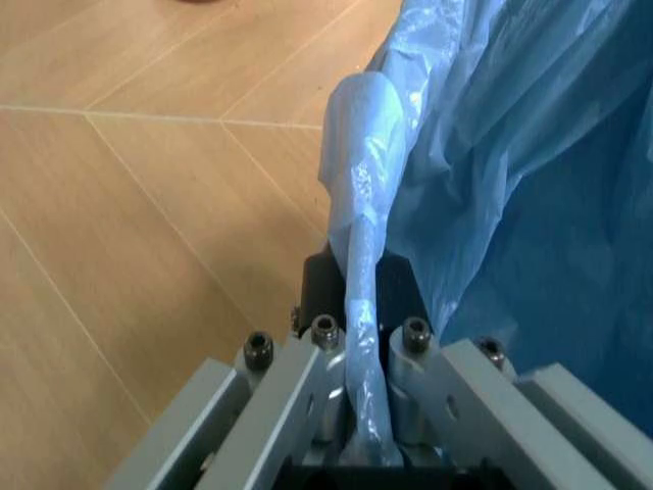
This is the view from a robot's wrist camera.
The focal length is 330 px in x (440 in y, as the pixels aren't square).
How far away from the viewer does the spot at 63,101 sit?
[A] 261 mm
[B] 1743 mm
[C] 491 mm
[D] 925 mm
C

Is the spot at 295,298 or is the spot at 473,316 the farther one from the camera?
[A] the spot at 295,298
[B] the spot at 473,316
A

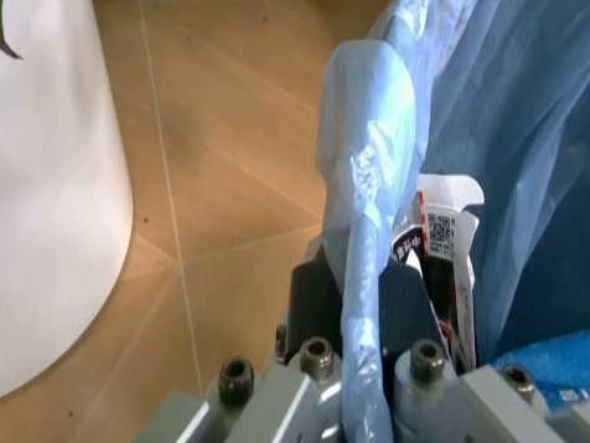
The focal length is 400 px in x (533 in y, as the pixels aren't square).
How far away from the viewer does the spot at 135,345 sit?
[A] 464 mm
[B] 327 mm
A

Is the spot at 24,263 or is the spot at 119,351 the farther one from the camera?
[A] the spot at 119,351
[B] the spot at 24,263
A

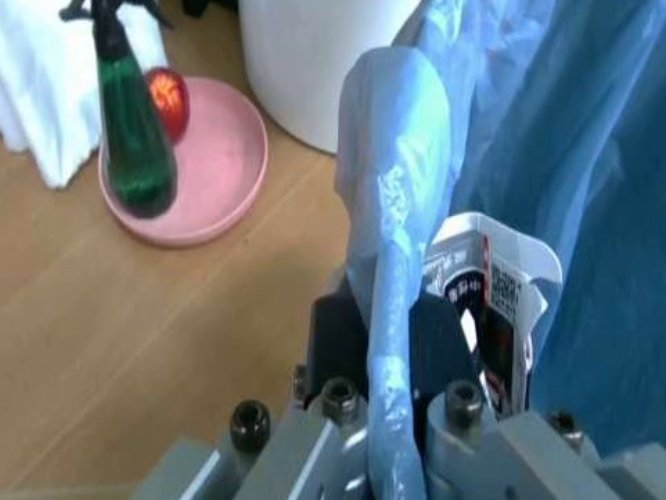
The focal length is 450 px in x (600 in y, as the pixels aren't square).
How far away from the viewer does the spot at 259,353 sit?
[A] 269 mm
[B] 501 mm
B

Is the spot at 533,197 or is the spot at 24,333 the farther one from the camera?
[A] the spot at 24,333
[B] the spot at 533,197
A

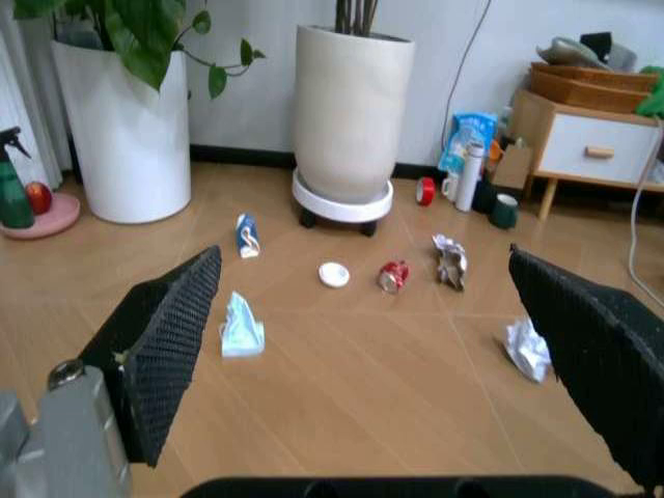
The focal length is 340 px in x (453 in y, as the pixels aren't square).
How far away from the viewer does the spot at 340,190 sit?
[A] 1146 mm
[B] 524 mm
A

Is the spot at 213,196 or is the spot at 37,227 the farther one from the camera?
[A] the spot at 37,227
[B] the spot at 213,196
B

